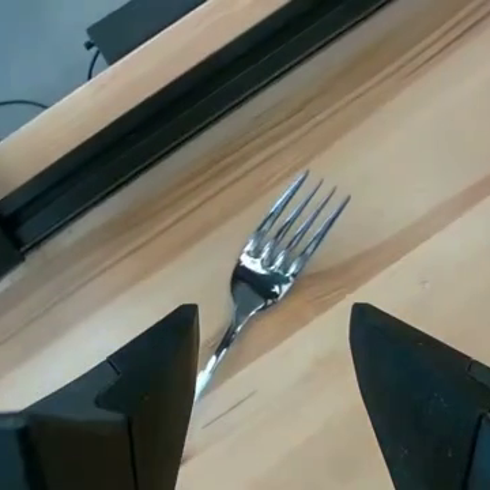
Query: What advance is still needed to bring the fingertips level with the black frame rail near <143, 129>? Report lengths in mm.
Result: 88 millimetres
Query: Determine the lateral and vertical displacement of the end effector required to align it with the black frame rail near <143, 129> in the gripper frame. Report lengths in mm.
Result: Left by 50 millimetres; up by 40 millimetres
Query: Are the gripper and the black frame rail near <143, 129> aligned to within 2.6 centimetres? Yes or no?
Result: No
